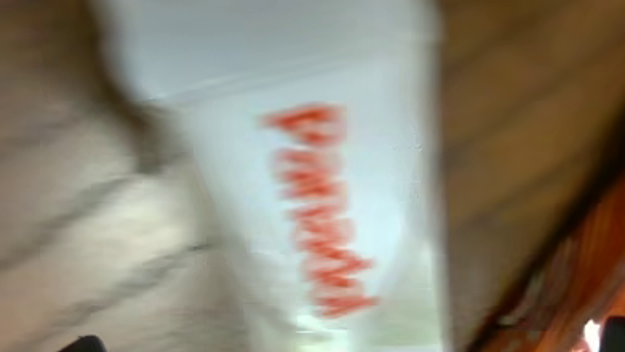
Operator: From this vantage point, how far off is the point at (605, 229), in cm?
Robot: 12.7 centimetres
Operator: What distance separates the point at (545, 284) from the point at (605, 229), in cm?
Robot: 2.3 centimetres
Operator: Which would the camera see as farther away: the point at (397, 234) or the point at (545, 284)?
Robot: the point at (545, 284)
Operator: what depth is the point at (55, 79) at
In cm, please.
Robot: 10.8 centimetres
